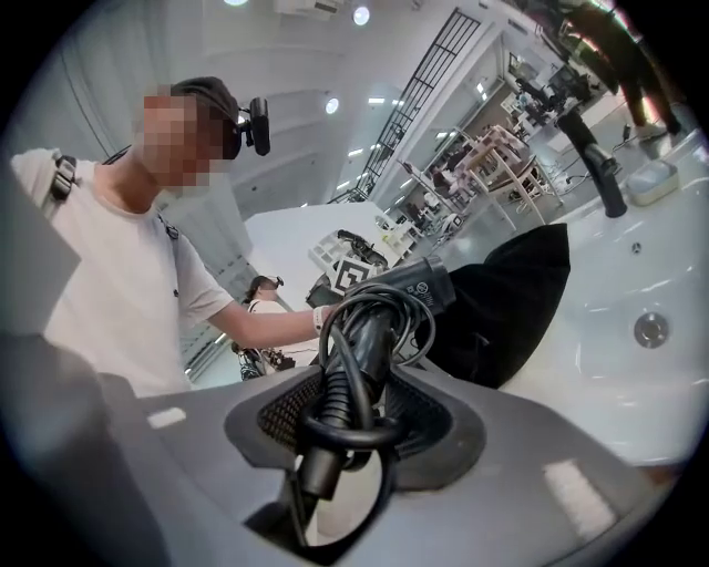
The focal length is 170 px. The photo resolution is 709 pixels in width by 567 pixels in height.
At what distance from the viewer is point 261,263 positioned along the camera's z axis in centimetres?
272.1

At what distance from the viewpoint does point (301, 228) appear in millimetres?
4064

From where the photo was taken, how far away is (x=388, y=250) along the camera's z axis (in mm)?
4686

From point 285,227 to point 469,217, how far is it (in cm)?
407.3

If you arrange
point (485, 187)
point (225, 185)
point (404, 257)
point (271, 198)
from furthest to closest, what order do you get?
point (271, 198) → point (404, 257) → point (225, 185) → point (485, 187)

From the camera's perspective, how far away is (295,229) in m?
3.996

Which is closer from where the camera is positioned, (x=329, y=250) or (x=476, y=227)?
(x=476, y=227)

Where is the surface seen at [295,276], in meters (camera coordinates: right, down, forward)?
(-1.282, -0.134, 3.518)

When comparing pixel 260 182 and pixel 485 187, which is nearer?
pixel 485 187

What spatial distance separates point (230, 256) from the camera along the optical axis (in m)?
2.716

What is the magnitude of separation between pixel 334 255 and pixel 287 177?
442.6cm

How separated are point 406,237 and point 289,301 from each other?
3.879m

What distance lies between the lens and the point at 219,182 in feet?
4.207

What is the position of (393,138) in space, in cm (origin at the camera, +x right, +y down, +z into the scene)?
(140.7, -509.3, 476.4)

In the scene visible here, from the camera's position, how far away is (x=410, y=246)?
4909 millimetres

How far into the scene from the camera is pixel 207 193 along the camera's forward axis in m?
1.272

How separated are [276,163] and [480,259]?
659.8cm
